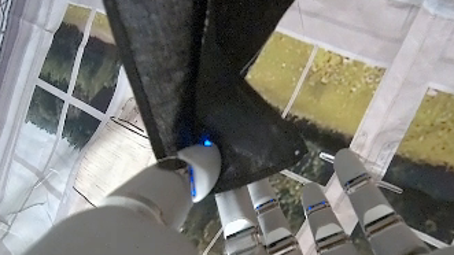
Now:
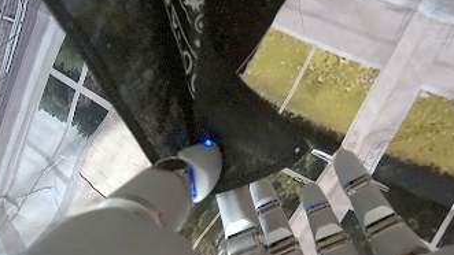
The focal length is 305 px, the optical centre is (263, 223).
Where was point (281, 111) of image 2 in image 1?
[285, 115]
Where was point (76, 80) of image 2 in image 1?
[64, 90]
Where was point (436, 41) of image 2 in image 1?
[442, 38]
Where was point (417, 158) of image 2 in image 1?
[430, 157]
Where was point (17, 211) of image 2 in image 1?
[7, 230]
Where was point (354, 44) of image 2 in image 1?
[357, 43]
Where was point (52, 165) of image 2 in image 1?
[43, 180]
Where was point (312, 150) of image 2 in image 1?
[319, 153]
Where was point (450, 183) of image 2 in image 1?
out of view
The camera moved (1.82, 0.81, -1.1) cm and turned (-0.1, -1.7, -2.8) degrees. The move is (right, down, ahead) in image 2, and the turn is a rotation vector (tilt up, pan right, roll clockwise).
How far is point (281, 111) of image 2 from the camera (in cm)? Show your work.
Same point in image 1: (285, 115)
Lens distortion: small, but non-square pixels can throw off triangulation
Estimated depth ≈ 33.7 cm
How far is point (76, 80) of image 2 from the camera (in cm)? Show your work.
Same point in image 1: (64, 90)
Lens distortion: small, but non-square pixels can throw off triangulation
Estimated depth ≈ 50.0 cm
